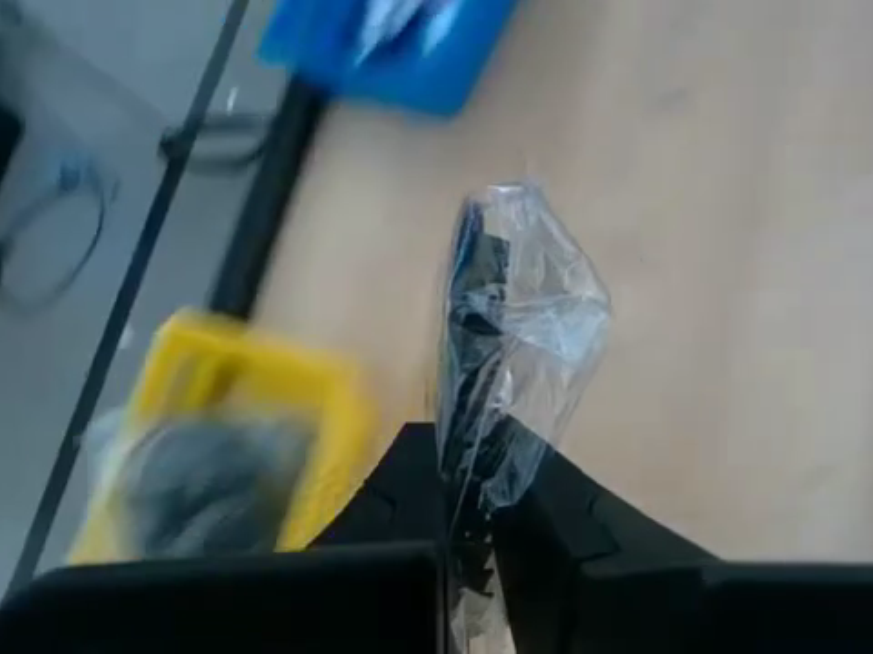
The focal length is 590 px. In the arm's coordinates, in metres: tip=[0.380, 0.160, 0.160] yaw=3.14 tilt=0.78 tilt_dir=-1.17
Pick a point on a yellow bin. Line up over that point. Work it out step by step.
Yellow bin: at (215, 364)
Spot straight below the gripper: (574, 502)
Error right in the image ≈ -0.171 m
Error up in the image ≈ 0.072 m
Image right, in the arm's axes = (cos(yaw), sin(yaw)) = (cos(3.14), sin(3.14)) = (-1.000, 0.002)
Image up, in the arm's axes = (-sin(yaw), cos(yaw)) = (-0.002, -1.000)
Move = error right × image right + error up × image up = -0.171 × (-1.000, 0.002) + 0.072 × (-0.002, -1.000) = (0.171, -0.072) m
New position = tip + move = (0.380, 0.160) + (0.171, -0.072) = (0.551, 0.088) m
Distance to move = √(0.171² + (-0.072)²) = 0.186 m
Lined up to begin with (within 0.02 m)? 0.186 ≥ 0.02, so no
